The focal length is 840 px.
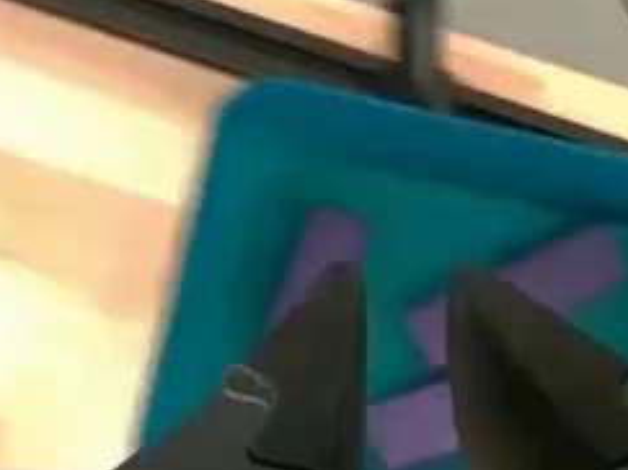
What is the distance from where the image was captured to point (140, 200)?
0.31m

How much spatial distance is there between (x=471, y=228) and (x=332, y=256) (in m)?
0.05

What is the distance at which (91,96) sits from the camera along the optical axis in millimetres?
310

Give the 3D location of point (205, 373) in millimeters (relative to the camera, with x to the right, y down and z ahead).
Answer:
(-36, 46, 289)

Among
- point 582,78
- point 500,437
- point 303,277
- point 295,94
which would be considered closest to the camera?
point 500,437

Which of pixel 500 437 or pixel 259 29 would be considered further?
pixel 259 29

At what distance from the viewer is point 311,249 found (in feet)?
0.95

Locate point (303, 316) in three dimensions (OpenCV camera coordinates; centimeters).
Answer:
(-0.1, 0.8, 8.9)

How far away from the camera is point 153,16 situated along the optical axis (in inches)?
11.69

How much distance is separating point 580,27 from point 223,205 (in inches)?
40.99

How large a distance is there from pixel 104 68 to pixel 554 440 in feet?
0.89

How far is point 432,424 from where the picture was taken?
283 mm

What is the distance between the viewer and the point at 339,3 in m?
0.32

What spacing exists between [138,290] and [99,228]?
2.6cm

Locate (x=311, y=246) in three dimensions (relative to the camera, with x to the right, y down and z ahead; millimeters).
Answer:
(-1, 3, 291)

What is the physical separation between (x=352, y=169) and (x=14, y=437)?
0.15m

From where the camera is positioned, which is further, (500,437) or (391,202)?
(391,202)

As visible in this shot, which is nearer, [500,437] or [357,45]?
[500,437]

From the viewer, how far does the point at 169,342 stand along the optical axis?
245 mm

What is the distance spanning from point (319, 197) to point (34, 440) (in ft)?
0.42

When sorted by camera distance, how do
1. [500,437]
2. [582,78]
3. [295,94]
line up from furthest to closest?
[582,78]
[295,94]
[500,437]

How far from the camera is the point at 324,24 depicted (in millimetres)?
311

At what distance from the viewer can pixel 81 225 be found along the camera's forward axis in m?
0.30
